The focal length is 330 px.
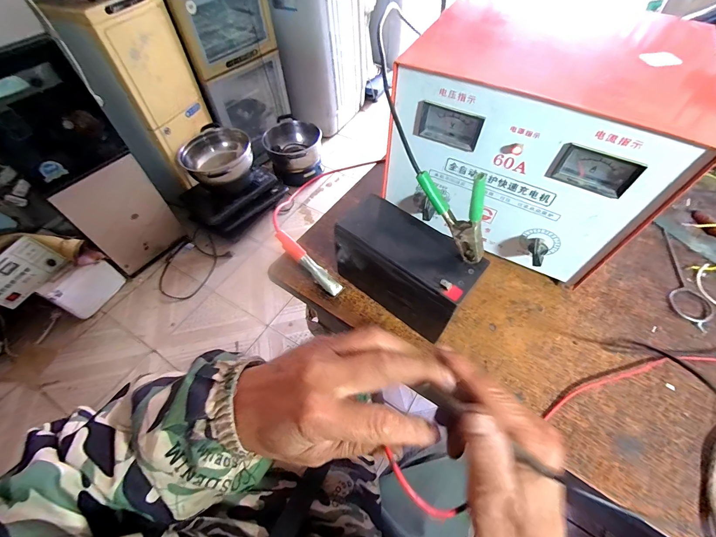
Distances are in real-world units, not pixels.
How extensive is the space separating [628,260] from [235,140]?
1.259 metres

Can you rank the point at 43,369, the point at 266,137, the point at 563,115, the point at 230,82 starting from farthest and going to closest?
1. the point at 266,137
2. the point at 230,82
3. the point at 43,369
4. the point at 563,115

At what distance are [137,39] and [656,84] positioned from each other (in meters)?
1.310

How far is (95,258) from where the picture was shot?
121.9 cm

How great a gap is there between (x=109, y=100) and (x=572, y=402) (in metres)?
1.369

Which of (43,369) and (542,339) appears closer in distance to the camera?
(542,339)

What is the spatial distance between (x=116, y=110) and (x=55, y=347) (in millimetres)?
879

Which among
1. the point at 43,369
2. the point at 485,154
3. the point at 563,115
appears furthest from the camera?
the point at 43,369

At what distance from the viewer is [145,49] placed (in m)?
1.057

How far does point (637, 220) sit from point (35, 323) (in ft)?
5.403

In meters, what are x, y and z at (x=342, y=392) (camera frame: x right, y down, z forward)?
(-0.010, 0.083, 0.221)

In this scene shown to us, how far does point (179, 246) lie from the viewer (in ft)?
4.810

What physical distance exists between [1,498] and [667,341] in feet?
2.077

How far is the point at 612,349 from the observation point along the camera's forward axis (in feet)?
1.234

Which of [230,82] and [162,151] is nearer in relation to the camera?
[162,151]

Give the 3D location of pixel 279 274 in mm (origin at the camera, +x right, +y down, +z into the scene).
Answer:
(-104, 8, 435)

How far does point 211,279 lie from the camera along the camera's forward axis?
1392 mm

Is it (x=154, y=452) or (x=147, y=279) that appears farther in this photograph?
(x=147, y=279)

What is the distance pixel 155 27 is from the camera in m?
1.060

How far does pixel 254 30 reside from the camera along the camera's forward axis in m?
1.395

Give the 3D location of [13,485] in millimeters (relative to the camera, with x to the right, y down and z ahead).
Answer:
(-249, 157, 239)

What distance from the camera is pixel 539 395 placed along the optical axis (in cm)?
34.8

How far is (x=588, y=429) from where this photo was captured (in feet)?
1.081
